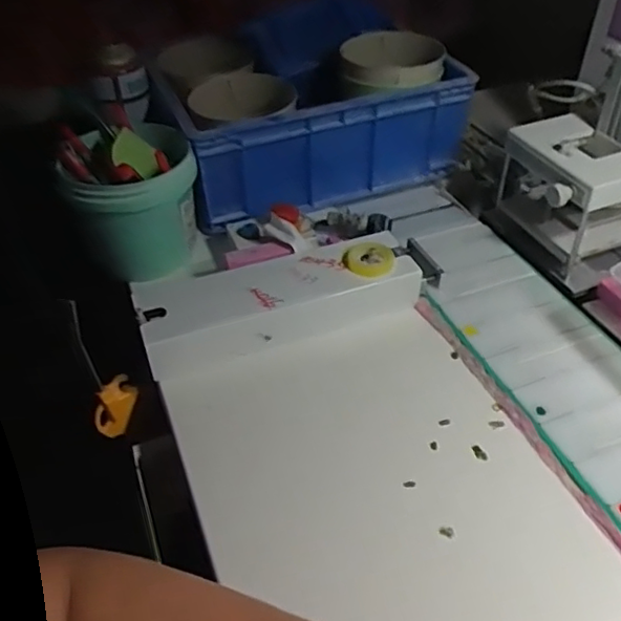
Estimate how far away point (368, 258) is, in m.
0.57
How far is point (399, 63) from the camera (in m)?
0.69
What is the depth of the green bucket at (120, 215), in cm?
61.7
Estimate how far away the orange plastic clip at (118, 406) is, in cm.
56.6
